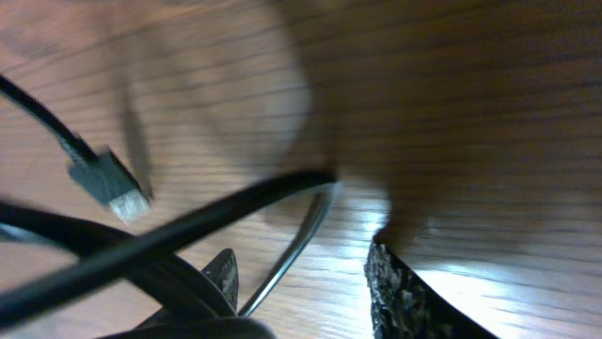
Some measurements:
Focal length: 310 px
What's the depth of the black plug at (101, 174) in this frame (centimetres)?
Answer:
12 cm
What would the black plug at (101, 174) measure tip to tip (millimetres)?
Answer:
31 mm
